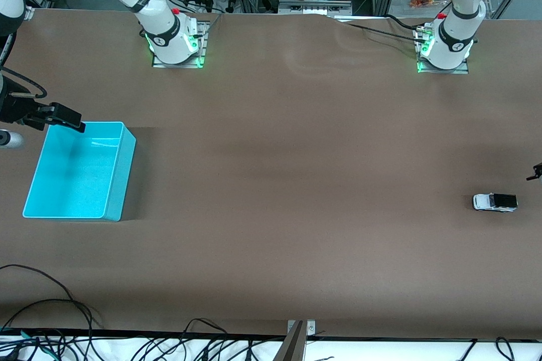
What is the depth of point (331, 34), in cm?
126.0
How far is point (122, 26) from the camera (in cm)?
131.0
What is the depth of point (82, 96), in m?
1.21
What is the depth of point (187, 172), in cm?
111.5
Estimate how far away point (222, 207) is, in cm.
107.8
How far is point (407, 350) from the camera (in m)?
0.95
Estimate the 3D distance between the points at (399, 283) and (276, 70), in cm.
86.1
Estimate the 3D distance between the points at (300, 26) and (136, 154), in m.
0.78
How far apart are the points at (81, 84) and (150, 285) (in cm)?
81.0
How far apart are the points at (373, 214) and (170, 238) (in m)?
0.66
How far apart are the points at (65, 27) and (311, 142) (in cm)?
110.5
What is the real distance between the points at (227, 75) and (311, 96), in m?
0.33
